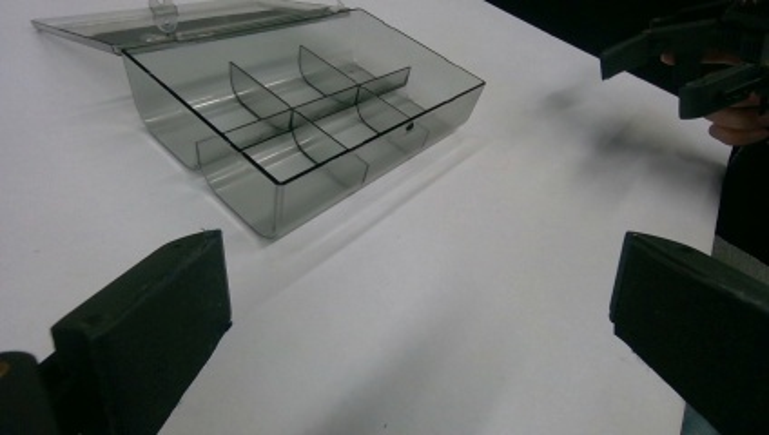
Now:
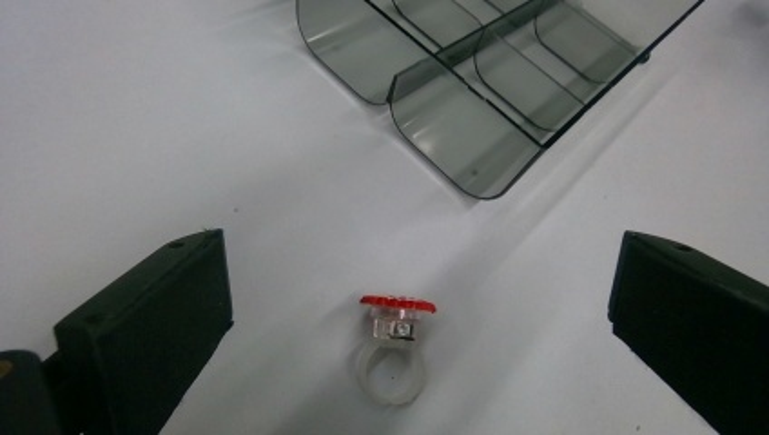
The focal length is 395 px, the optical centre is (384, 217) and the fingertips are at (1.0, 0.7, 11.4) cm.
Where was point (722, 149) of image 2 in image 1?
[518, 199]
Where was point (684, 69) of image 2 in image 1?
[495, 141]
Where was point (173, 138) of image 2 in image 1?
out of view
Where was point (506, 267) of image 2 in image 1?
[286, 294]
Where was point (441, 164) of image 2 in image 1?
[241, 212]
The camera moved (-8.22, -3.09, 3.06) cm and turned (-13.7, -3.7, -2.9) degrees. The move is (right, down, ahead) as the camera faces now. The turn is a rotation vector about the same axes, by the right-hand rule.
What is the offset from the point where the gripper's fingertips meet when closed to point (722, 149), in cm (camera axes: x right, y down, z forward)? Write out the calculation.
Same point in image 1: (518, 199)
Lens distortion: small
Without the rotation = (518, 199) rotated by (13.7, 3.7, 2.9) degrees = (556, 108)
Disparity in x = 556 - 722 = -166 px
Pixels from centre = 556 - 384 = 172 px
Depth = (focal length · move right - pixels from centre · move ahead) / disparity = (395 · (-8.22) - 172 · 3.06) / (-166) = (-3246.9 - 526.32) / (-166) = -3773.22 / (-166) = 22.7 cm
Right of the camera ≈ 19.6 cm
Down from the camera ≈ -4.0 cm
Offset = (right, down, depth) - fingertips = (19.6, -4.0, 22.7) - (1.0, 0.7, 11.4) = (18.6, -4.7, 11.3) cm
Would closing now pinch that exact spot? no
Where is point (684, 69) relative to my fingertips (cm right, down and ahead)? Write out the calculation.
Same point in image 1: (495, 141)
Lens distortion: small
Without the rotation = (495, 141) rotated by (13.7, 3.7, 2.9) degrees = (540, 41)
Disparity in x = 540 - 684 = -144 px
Pixels from centre = 540 - 384 = 156 px
Depth = (focal length · move right - pixels from centre · move ahead) / disparity = (395 · (-8.22) - 156 · 3.06) / (-144) = (-3246.9 - 477.36) / (-144) = -3724.26 / (-144) = 25.9 cm
Right of the camera ≈ 19.9 cm
Down from the camera ≈ -9.8 cm
Offset = (right, down, depth) - fingertips = (19.9, -9.8, 25.9) - (1.0, 0.7, 11.4) = (18.9, -10.5, 14.5) cm
Would closing now pinch that exact spot? no
